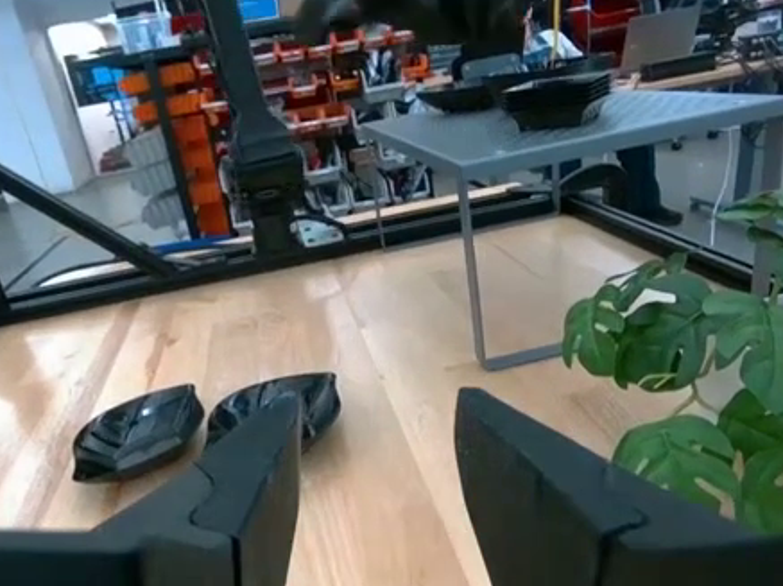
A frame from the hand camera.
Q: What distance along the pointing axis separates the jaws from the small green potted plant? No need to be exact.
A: 112 millimeters more.
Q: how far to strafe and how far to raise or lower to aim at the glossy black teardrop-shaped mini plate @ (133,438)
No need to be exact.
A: The move is 129 millimeters left and 155 millimeters down.
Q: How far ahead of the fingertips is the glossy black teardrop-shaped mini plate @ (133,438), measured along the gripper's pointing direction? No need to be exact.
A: Still 231 millimeters.
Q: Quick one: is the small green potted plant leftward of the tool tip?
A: no
